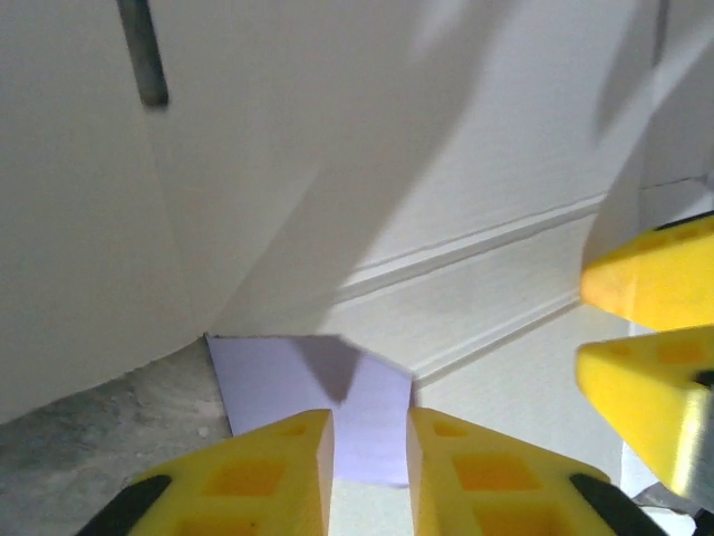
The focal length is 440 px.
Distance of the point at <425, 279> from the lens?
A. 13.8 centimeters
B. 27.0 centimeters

A.

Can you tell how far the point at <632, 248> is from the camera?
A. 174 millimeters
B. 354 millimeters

A.

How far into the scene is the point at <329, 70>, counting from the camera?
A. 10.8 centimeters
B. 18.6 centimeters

A.

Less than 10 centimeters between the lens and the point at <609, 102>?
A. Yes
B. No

B.

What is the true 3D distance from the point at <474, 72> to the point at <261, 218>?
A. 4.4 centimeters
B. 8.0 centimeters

B.

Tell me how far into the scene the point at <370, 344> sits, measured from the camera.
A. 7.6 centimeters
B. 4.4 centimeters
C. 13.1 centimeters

C.

